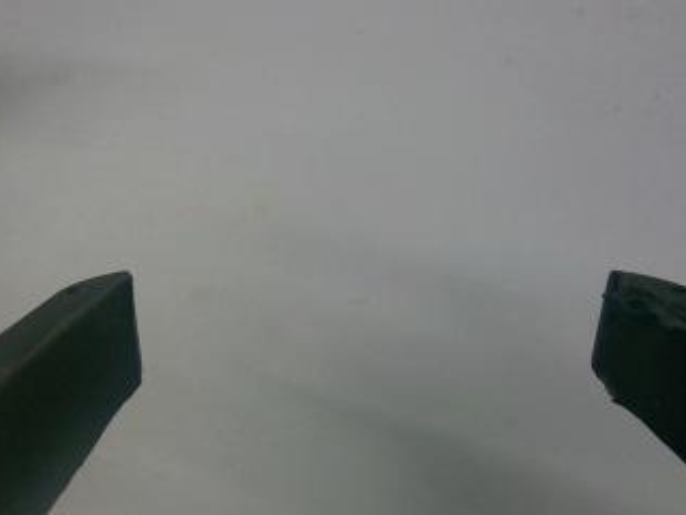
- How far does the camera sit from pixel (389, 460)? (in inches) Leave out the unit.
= 5.5
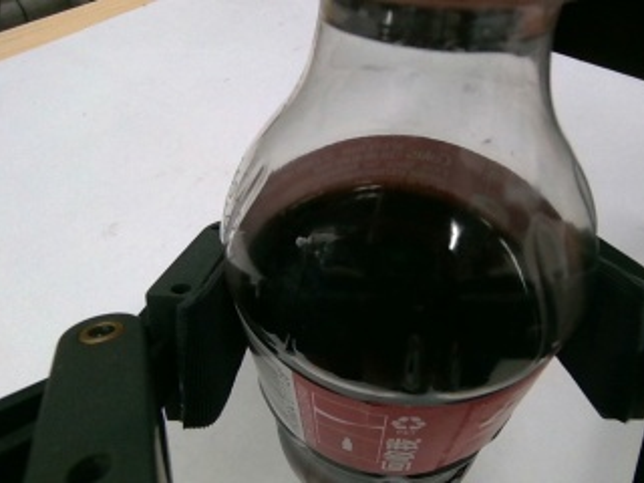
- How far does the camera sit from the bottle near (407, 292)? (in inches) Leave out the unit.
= 2.6
